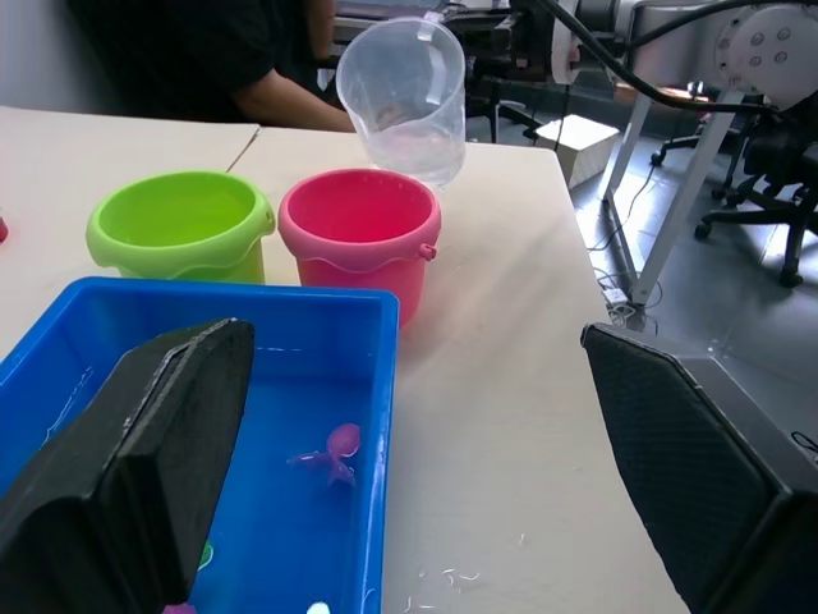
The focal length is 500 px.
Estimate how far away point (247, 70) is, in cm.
89.0
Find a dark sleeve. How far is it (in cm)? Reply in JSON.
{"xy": [225, 35], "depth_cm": 84.8}
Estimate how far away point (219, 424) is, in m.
0.077
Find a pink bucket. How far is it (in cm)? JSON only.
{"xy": [359, 227], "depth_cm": 39.7}
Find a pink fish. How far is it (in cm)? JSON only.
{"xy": [345, 440], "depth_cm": 28.5}
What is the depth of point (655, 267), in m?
1.394
